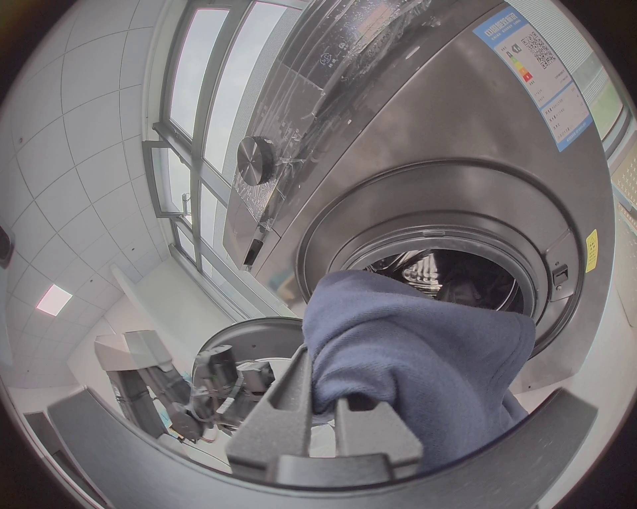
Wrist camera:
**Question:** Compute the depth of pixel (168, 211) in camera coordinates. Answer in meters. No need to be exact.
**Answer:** 2.22 m

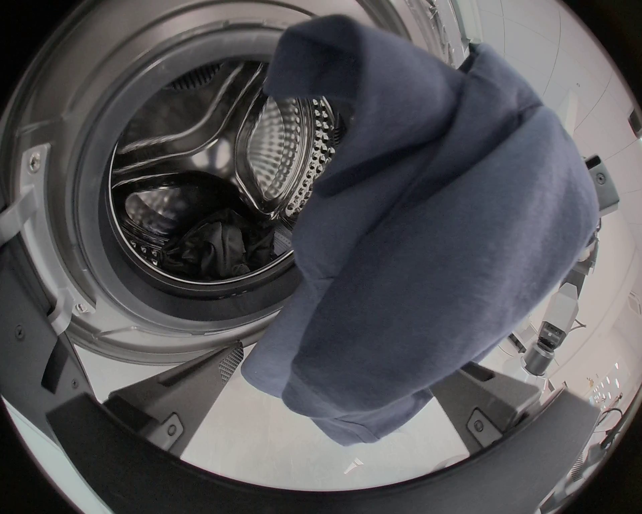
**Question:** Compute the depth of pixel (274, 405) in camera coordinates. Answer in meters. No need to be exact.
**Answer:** 0.37 m

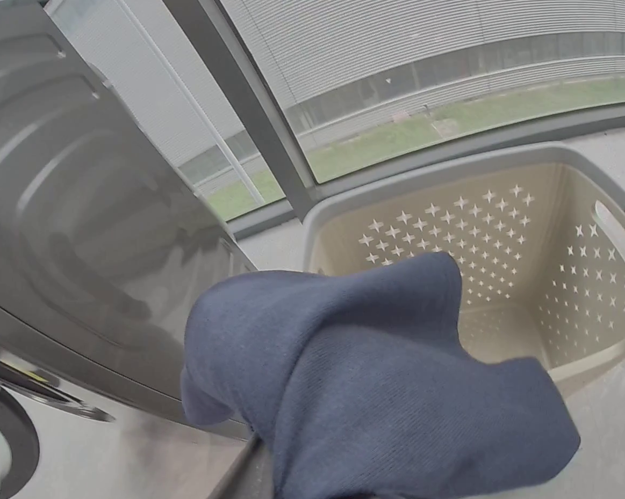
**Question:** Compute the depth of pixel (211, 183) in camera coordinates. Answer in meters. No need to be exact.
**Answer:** 0.94 m

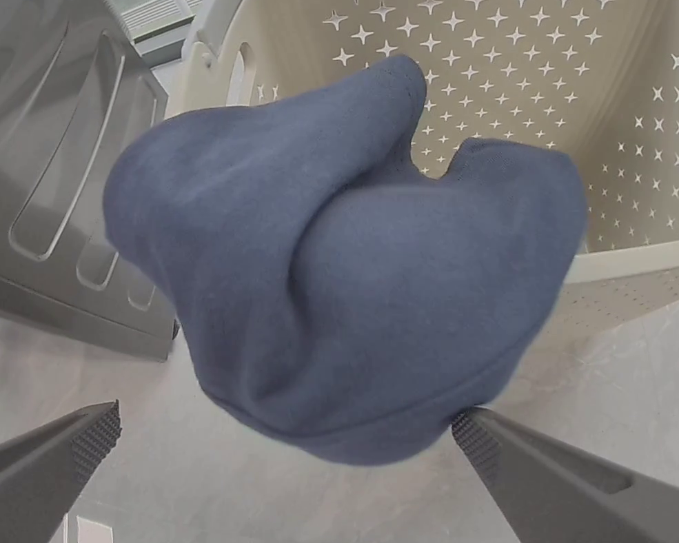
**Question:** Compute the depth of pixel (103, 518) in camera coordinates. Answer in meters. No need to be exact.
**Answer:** 0.39 m

